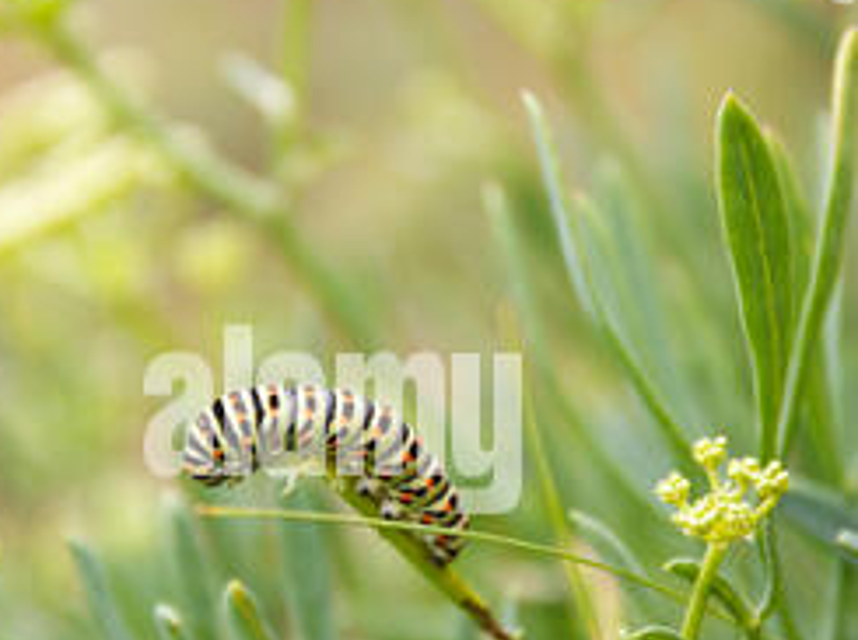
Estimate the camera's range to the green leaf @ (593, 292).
250 millimeters
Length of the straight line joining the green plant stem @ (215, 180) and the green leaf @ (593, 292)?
139 millimeters
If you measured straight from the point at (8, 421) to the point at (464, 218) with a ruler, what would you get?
98 millimeters
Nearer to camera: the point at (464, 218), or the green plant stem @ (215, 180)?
the green plant stem @ (215, 180)
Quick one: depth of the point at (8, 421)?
490 millimeters
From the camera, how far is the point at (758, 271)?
237 millimeters
